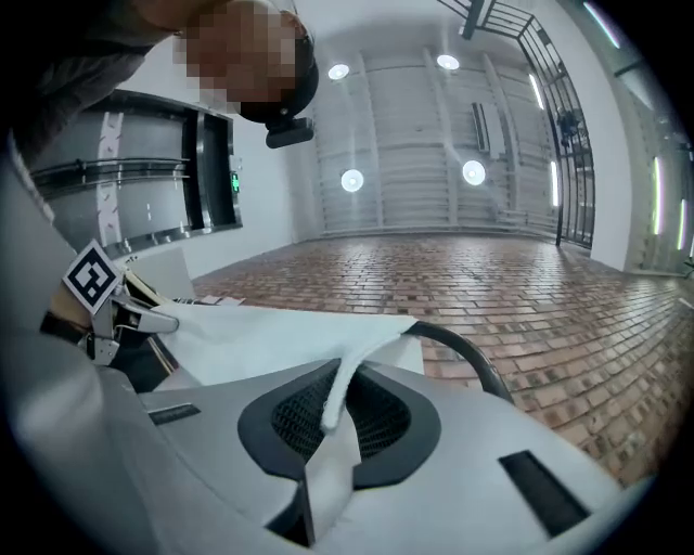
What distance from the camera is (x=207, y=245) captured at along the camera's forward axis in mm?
1830

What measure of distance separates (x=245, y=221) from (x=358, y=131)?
3715 mm

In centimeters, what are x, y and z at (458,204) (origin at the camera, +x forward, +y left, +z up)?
(361.2, -286.0, 186.4)

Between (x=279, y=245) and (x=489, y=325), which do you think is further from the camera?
(x=279, y=245)

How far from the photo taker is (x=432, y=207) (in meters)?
3.84

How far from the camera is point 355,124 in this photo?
136.54 inches

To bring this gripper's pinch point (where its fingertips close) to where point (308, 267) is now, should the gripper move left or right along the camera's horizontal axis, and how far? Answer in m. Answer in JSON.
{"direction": "left", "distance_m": 0.370}

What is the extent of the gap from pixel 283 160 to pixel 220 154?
166.5 cm

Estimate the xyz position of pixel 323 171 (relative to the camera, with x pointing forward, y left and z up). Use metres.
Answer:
(4.118, 0.703, 2.918)

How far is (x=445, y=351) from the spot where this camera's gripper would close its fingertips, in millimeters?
475

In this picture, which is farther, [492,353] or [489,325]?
[489,325]

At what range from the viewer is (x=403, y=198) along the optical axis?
3954 millimetres

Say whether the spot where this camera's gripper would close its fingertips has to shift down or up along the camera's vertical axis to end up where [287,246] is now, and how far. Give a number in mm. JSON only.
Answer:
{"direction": "up", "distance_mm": 653}

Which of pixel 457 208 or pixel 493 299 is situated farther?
pixel 457 208

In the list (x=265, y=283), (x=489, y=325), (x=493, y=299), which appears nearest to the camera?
(x=489, y=325)

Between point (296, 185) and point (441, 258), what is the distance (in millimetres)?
3885

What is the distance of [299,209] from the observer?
156.30 inches

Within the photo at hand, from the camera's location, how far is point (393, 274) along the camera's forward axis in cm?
110.6

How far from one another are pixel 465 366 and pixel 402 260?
1148 mm

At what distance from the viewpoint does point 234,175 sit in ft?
6.79

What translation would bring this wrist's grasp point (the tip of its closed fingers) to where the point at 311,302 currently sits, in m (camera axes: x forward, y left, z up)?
(0.712, 0.182, -0.088)

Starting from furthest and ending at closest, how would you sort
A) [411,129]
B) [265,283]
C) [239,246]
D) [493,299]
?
[411,129]
[239,246]
[265,283]
[493,299]

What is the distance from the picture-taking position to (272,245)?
3128 mm

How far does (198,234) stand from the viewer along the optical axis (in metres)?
1.68

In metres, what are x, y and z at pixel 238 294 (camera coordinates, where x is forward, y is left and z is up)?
(1.006, 0.769, -0.131)

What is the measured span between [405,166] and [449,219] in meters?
1.81

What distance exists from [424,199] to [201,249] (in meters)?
4.77
